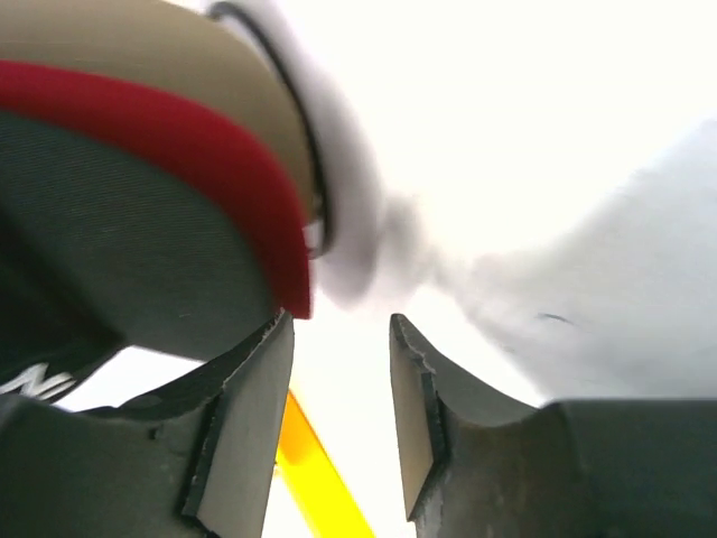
distance camera point (397, 515)
Measure in mm.
That's 402 millimeters.

Has point (304, 58) got more than 400 millimeters of space between it and the camera? Answer yes or no.
No

What is the depth separation between point (124, 475) and point (281, 252), the farther of the two, in mm?
98 millimeters.

Which is the closer of the two, point (3, 194) or point (89, 349)?
Point (3, 194) is nearer the lens.

